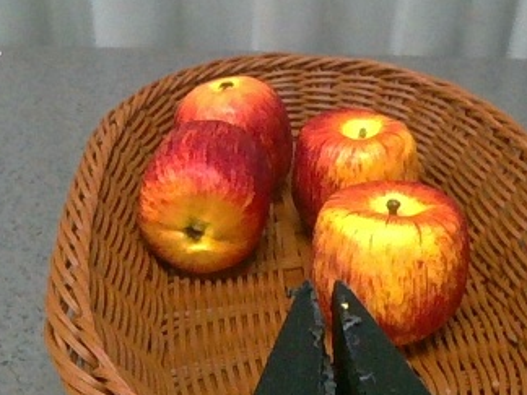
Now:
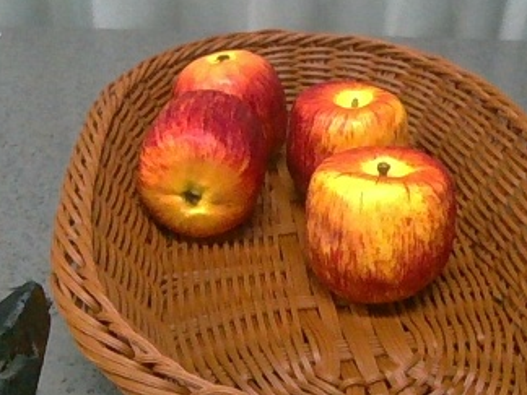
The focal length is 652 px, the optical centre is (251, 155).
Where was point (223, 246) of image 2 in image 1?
[226, 282]
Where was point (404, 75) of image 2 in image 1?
[412, 101]
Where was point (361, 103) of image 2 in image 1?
[369, 133]
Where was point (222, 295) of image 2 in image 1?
[225, 336]
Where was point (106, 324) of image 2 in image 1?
[103, 381]
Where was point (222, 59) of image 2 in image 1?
[225, 86]
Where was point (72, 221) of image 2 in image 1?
[68, 264]
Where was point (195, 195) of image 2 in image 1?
[198, 231]
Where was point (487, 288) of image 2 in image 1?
[501, 329]
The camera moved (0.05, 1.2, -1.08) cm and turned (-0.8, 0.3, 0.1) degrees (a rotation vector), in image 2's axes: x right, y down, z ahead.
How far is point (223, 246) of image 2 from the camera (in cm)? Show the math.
Same point in image 1: (226, 282)
Lens distortion: small
Corrected for the turn = (226, 282) rotated by (0.8, -0.3, -0.1) degrees = (223, 273)
Parallax in y = 273 − 246 = 27 px
Pixels from centre = 273 − 155 = 118 px
Depth = (focal length × move down − pixels from centre × move ahead) ÷ parallax = (652 × 1.2 − 118 × (-1.08)) ÷ 27 = (782.4 − (-127.44)) ÷ 27 = 909.84 ÷ 27 = 33.7 cm
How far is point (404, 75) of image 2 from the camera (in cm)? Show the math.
Same point in image 1: (412, 101)
Lens distortion: small
Corrected for the turn = (412, 101) rotated by (0.8, -0.3, -0.1) degrees = (408, 92)
Parallax in y = 92 − 75 = 17 px
Pixels from centre = 92 − 155 = -63 px
Depth = (focal length × move down − pixels from centre × move ahead) ÷ parallax = (652 × 1.2 − (-63) × (-1.08)) ÷ 17 = (782.4 − 68.04) ÷ 17 = 714.36 ÷ 17 = 42.0 cm
